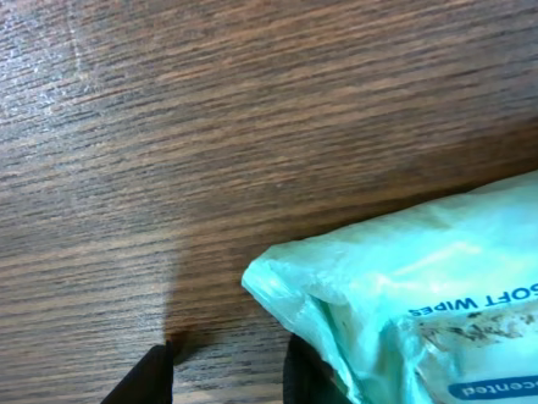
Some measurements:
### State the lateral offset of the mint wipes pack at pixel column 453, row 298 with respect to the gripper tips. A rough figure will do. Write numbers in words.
Right four centimetres

